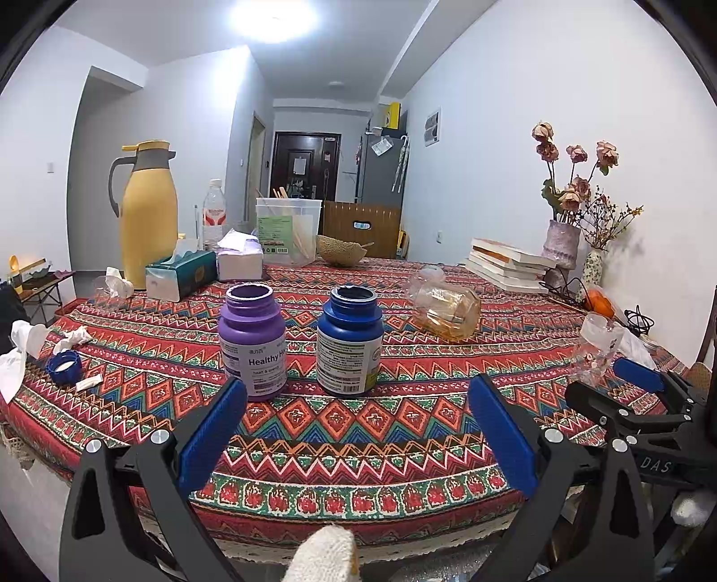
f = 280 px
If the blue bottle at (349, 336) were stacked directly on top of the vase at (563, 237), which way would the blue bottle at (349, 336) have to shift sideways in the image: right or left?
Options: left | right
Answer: right
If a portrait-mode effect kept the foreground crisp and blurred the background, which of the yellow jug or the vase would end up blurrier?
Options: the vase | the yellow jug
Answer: the vase
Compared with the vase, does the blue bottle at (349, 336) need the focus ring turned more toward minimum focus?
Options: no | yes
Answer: yes
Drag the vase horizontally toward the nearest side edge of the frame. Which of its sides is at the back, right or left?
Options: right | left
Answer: left
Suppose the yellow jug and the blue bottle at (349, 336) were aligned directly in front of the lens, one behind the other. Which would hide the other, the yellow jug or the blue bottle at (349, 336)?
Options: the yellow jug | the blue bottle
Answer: the blue bottle
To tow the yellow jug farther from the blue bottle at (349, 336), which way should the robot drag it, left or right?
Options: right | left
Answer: left
